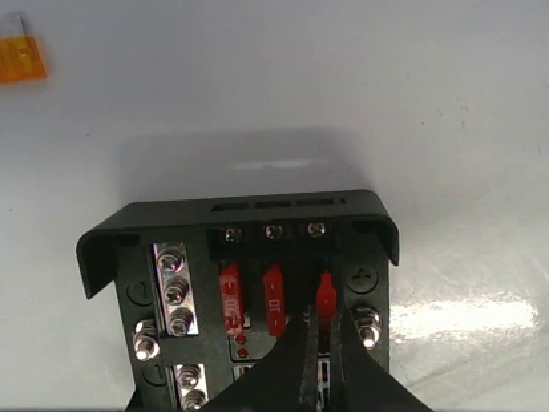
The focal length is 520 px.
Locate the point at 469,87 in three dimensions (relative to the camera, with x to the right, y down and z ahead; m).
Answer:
(0.061, -0.037, 0.159)

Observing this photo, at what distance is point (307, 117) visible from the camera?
6.54 inches

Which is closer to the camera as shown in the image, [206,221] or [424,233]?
[206,221]

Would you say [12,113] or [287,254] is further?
[12,113]

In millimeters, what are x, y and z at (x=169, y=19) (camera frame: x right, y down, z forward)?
(-31, -55, 162)

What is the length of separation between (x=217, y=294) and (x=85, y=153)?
64mm

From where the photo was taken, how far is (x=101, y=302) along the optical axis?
0.188 m

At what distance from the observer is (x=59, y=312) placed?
191mm

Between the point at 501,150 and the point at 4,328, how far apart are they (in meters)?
0.185

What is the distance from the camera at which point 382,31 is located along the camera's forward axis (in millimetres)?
158

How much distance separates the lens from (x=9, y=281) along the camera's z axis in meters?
0.189

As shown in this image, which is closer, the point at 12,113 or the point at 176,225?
the point at 176,225

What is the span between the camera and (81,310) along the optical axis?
0.190m

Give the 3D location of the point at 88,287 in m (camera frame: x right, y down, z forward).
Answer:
(-0.053, 0.024, 0.153)

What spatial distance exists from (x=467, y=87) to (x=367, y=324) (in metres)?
0.080

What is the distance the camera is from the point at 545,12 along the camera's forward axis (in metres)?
0.153

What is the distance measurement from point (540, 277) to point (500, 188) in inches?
1.44

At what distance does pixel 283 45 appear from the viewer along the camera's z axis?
0.161 meters

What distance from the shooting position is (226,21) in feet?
0.528

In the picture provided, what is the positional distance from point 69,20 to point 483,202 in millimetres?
140
